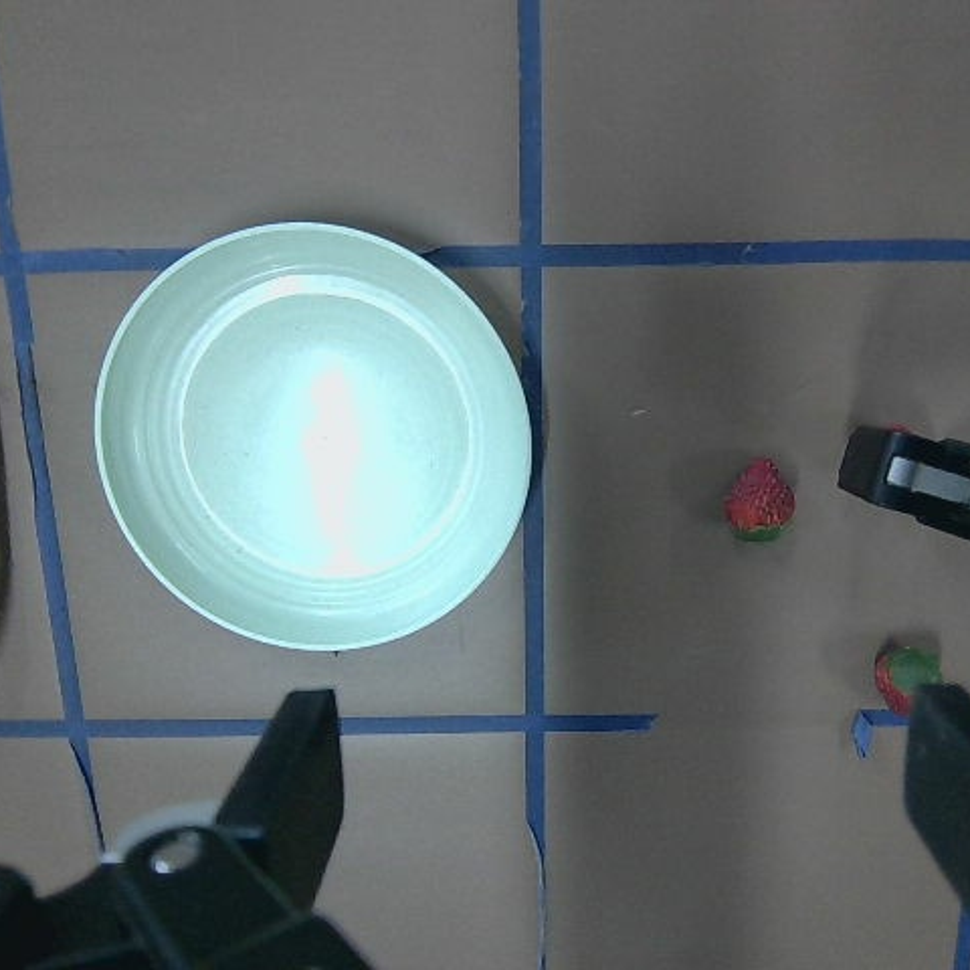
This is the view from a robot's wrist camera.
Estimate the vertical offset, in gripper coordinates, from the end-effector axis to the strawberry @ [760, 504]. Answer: Down 2.9 cm
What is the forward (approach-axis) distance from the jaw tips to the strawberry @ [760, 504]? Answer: 27.8 cm
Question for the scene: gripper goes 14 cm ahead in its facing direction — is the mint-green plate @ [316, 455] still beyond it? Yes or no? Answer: Yes
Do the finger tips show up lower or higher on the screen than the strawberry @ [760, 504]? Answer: Lower
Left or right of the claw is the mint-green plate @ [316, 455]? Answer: Left
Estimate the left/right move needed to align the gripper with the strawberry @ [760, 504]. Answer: Right 7.8 cm
